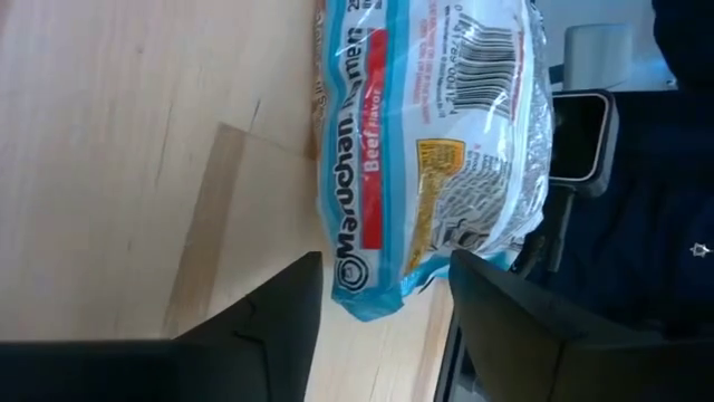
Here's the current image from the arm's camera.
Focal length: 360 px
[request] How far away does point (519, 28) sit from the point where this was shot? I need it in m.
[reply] About 0.112 m.
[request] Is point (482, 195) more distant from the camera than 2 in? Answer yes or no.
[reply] Yes.
